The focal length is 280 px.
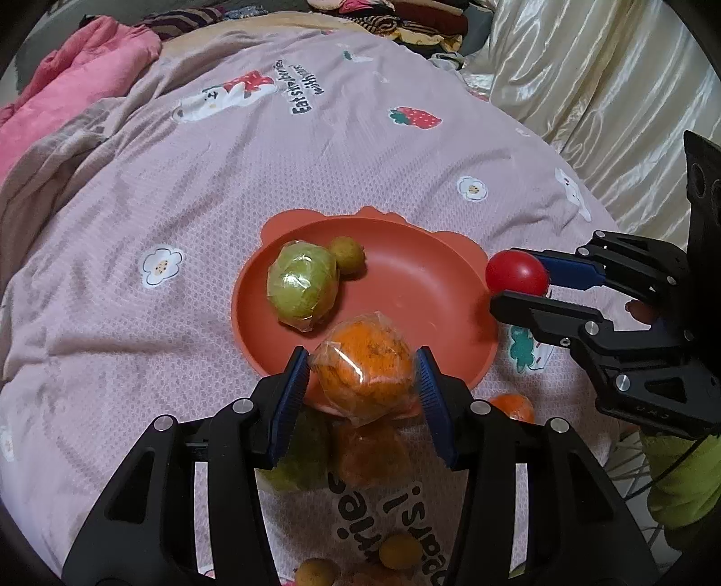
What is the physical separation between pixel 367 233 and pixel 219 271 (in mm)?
106

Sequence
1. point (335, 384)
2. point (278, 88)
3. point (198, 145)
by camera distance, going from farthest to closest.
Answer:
point (278, 88) → point (198, 145) → point (335, 384)

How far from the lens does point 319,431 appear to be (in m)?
0.117

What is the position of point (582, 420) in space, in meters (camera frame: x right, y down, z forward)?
(0.183, 0.109, 0.155)

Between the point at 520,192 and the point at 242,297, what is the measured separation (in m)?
0.284

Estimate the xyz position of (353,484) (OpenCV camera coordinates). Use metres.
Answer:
(-0.004, 0.096, 0.112)

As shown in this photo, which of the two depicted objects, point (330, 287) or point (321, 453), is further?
point (330, 287)

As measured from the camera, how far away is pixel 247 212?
0.192 meters

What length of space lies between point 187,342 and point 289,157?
0.177 metres

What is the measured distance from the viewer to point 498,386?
0.543ft

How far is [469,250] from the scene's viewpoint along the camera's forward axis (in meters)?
0.186

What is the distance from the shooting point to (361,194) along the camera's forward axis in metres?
0.219

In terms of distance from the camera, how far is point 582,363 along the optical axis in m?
0.086

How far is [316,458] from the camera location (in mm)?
108

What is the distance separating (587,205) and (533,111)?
1138 mm

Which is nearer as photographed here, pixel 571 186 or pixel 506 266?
pixel 506 266

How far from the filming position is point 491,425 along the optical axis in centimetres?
6.7

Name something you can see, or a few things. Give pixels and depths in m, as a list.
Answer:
- orange-red plate (406,280): 0.190 m
- red tomato (517,273): 0.112 m
- plastic-wrapped orange (365,368): 0.098 m
- small yellow-green fruit (346,255): 0.176 m
- wrapped green fruit (301,286): 0.144 m
